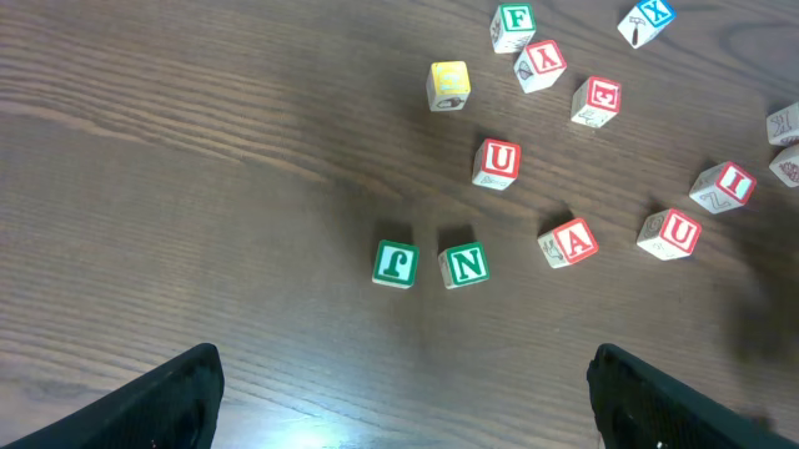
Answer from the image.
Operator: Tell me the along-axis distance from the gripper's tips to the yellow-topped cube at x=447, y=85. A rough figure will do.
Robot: Approximately 29 centimeters.
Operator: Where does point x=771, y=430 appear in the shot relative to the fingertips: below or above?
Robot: Point x=771, y=430 appears below the fingertips in the shot.
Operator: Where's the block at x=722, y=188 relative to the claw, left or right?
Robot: Right, that's it.
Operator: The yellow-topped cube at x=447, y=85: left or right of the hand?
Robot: Looks like right.
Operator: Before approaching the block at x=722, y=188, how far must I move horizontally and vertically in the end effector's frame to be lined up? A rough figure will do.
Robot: The in-plane displacement from the gripper axis to the block at x=722, y=188 amounts to 28 centimeters to the right and 5 centimeters down.
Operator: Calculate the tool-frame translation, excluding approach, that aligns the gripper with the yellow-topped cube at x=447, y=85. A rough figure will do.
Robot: Shift 4 centimeters to the right and 3 centimeters up.
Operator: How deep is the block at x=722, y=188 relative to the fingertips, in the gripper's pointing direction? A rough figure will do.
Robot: 25 centimeters or so.
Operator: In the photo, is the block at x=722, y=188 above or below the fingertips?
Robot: The block at x=722, y=188 appears above the fingertips in the photo.
